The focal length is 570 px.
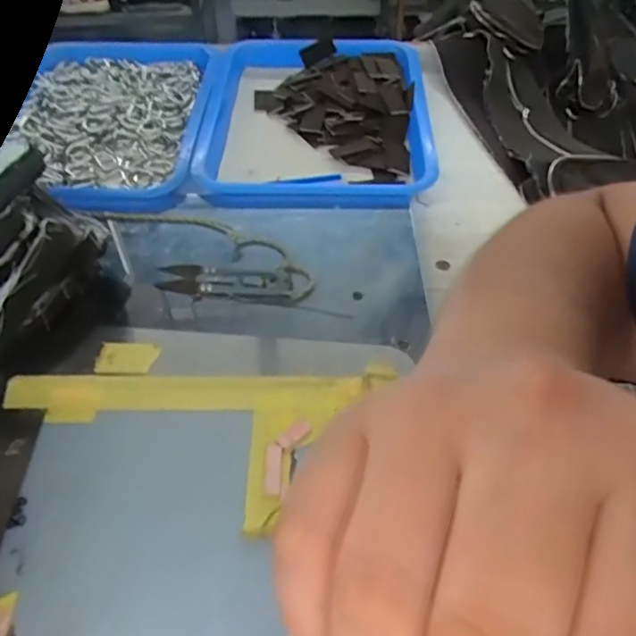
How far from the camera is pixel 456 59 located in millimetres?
644

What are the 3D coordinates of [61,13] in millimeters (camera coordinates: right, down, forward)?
(-992, -1175, 2185)

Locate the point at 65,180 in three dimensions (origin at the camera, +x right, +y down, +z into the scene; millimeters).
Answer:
(-234, -127, 525)

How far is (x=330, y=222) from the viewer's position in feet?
1.555

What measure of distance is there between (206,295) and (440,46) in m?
0.442

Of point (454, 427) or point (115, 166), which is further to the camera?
point (115, 166)

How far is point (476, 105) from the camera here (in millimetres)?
606

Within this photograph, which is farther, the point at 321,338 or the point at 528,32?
the point at 528,32

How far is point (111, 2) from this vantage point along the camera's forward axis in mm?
2330

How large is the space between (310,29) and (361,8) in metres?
0.239

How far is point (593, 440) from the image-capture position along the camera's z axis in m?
0.107

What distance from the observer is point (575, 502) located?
0.330ft

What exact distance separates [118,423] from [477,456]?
11.42 inches

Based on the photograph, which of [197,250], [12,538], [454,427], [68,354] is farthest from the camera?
[197,250]

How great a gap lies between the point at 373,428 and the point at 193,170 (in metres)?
0.428

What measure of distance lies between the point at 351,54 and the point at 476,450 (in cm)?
62.4

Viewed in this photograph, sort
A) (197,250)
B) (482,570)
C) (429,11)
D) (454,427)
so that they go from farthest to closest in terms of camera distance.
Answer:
(429,11)
(197,250)
(454,427)
(482,570)

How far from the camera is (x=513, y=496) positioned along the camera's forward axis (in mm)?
103

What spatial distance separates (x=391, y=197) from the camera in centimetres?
49.4

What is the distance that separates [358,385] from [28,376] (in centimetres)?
21.7

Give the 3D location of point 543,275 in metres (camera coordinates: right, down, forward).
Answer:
(0.104, -0.020, 0.262)

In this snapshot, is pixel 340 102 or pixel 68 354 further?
pixel 340 102

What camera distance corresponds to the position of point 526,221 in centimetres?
32.2
